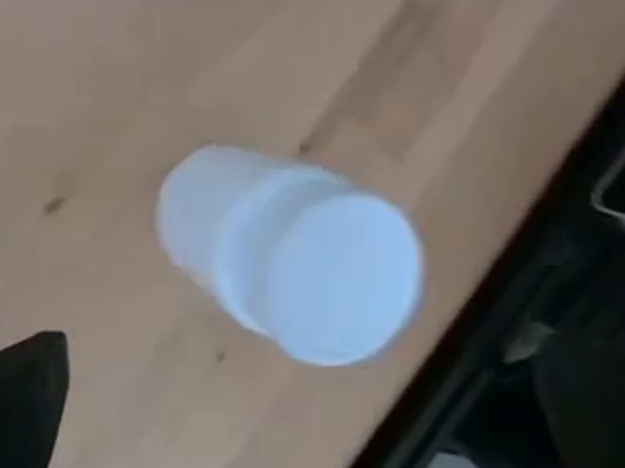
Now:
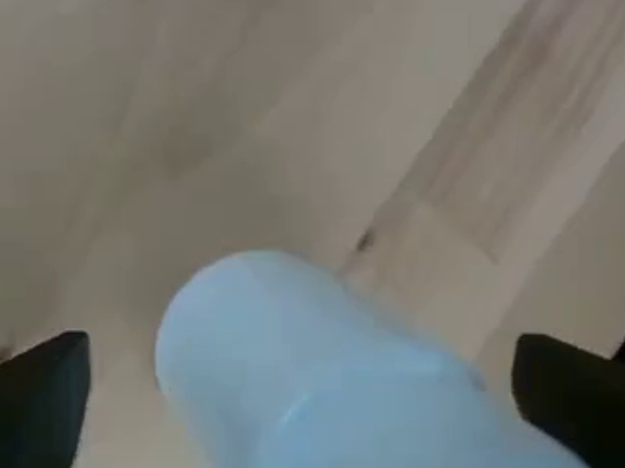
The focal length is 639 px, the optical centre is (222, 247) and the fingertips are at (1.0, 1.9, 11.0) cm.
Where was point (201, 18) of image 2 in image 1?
out of view
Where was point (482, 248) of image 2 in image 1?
[392, 157]
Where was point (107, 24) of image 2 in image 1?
out of view
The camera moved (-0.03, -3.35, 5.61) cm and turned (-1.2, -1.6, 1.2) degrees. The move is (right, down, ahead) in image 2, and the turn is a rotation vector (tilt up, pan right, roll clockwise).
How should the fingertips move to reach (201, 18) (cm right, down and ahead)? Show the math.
Same point in image 1: out of view, so can't triangulate
Estimated depth ~ 11.1 cm
Right of the camera = (x - centre x) * depth / focal length = (201 - 222) * 11.1 / 639 = -0.4 cm
Down from the camera = (y - centre y) * depth / focal length = (18 - 247) * 11.1 / 639 = -4.0 cm
Offset = (right, down, depth) - fingertips = (-0.4, -4.0, 11.1) - (1.0, 1.9, 11.0) = (-1.4, -5.9, 0.1) cm
Would closing now pinch that exact spot? no
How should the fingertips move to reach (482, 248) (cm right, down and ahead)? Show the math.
Same point in image 1: (392, 157)
Lens distortion: small
Corrected for the turn = (392, 157) rotated by (1.2, 1.6, -1.2) degrees = (410, 139)
Parallax in y = 139 - 248 = -109 px
Pixels from centre = 139 - 247 = -108 px
Depth = (focal length * move down - pixels from centre * move ahead) / parallax = (639 * (-3.35) - (-108) * 5.61) / (-109) = (-2140.65 - (-605.88)) / (-109) = -1534.77 / (-109) = 14.1 cm
Right of the camera = (x - centre x) * depth / focal length = (482 - 222) * 14.1 / 639 = 5.7 cm
Down from the camera = (y - centre y) * depth / focal length = (248 - 247) * 14.1 / 639 = 0.0 cm
Offset = (right, down, depth) - fingertips = (5.7, 0.0, 14.1) - (1.0, 1.9, 11.0) = (4.7, -1.9, 3.1) cm
Would closing now pinch that exact spot? no
